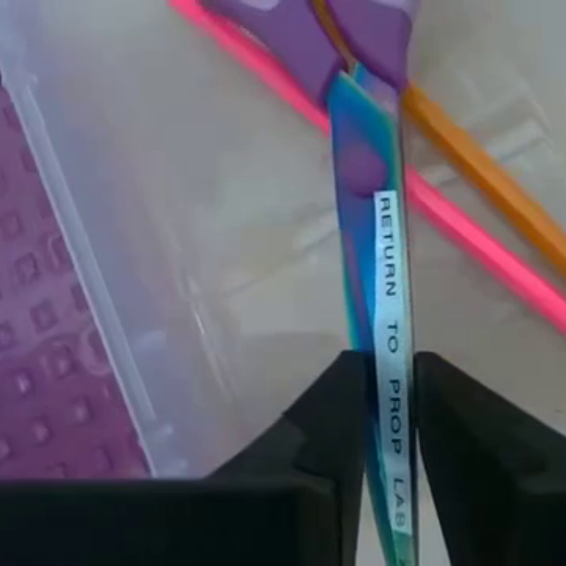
Prompt: Specify the displacement of the fingertips to the purple-handled scissors seen at (373,236), resolved along the gripper's left-right, up-down and forward-back axes. [m]
Response: Left 0.004m, up 0.028m, forward 0.010m

Prompt: Specify the displacement of the fingertips to the orange pencil seen at (529,220), resolved along the gripper's left-right, up-down and forward-back axes. [m]
Response: Right 0.039m, up 0.026m, forward 0.038m

